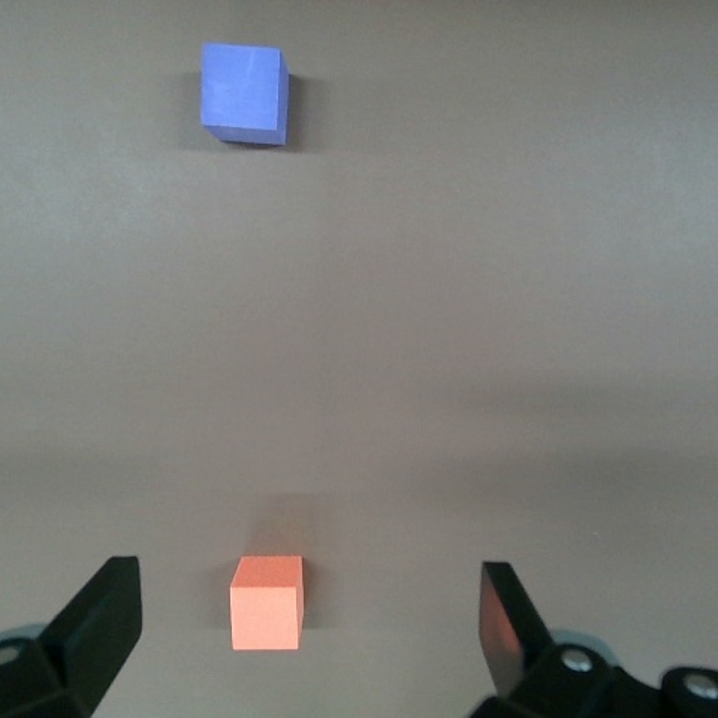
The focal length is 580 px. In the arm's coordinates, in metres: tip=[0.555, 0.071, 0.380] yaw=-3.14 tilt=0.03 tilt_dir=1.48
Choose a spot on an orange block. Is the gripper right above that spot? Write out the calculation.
Orange block: at (268, 582)
Where the gripper would land: (339, 364)
Gap right in the image ≈ -0.067 m
Gap up in the image ≈ -0.197 m
Image right, in the arm's axes = (cos(yaw), sin(yaw)) = (cos(-3.14), sin(-3.14)) = (-1.000, -0.002)
Image up, in the arm's axes = (-sin(yaw), cos(yaw)) = (0.002, -1.000)
Move = gap right × image right + gap up × image up = -0.067 × (-1.000, -0.002) + (-0.197) × (0.002, -1.000) = (0.067, 0.197) m
Target = tip + move = (0.555, 0.071) + (0.067, 0.197) = (0.622, 0.268) m
Length of the move = √(0.067² + 0.197²) = 0.208 m
Lined up (within 0.02 m)? 0.208 ≥ 0.02, so no
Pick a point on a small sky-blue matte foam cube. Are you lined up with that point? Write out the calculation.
Small sky-blue matte foam cube: at (246, 81)
Where the gripper would land: (339, 364)
Gap right in the image ≈ -0.069 m
Gap up in the image ≈ 0.232 m
Image right, in the arm's axes = (cos(yaw), sin(yaw)) = (cos(-3.14), sin(-3.14)) = (-1.000, -0.002)
Image up, in the arm's axes = (-sin(yaw), cos(yaw)) = (0.002, -1.000)
Move = gap right × image right + gap up × image up = -0.069 × (-1.000, -0.002) + 0.232 × (0.002, -1.000) = (0.069, -0.232) m
Target = tip + move = (0.555, 0.071) + (0.069, -0.232) = (0.624, -0.161) m
Length of the move = √(0.069² + (-0.232)²) = 0.242 m
Lined up (within 0.02 m)? 0.242 ≥ 0.02, so no
